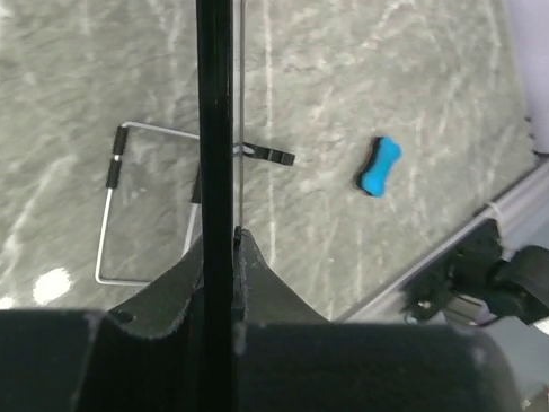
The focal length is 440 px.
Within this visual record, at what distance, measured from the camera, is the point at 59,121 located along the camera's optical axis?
36.7 cm

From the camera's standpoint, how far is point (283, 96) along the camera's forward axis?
18.84 inches

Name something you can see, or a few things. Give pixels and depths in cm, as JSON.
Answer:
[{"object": "eraser", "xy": [375, 165], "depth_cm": 53.2}]

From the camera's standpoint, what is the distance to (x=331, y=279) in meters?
0.547

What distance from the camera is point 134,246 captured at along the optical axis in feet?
1.366

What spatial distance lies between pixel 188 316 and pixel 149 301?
0.010m

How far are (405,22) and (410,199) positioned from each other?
0.749 ft

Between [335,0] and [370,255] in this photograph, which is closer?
[335,0]

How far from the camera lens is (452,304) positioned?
63.4 cm

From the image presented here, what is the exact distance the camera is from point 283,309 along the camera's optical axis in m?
0.082

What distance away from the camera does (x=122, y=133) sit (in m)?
0.395

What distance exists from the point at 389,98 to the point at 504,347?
1.559 feet

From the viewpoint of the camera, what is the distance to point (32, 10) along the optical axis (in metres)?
0.344

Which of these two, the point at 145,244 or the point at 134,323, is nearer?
the point at 134,323

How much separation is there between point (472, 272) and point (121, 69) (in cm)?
50.9

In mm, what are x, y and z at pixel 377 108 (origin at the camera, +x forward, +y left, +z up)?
(550, -127, 121)

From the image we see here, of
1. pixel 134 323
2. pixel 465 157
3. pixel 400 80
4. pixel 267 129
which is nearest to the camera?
pixel 134 323

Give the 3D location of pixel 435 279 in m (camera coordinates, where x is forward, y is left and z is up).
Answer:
(0.632, -0.224, -0.101)
